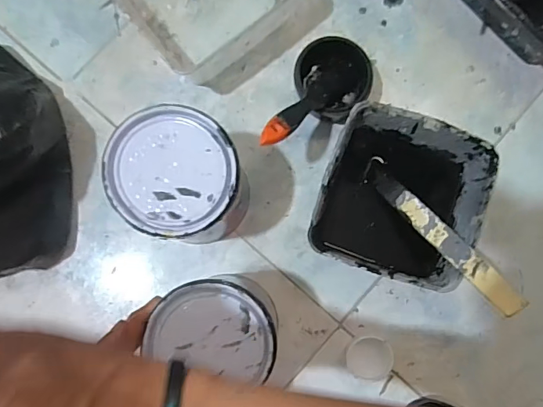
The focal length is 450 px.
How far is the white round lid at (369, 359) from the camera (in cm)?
50.0
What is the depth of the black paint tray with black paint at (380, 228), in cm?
47.8
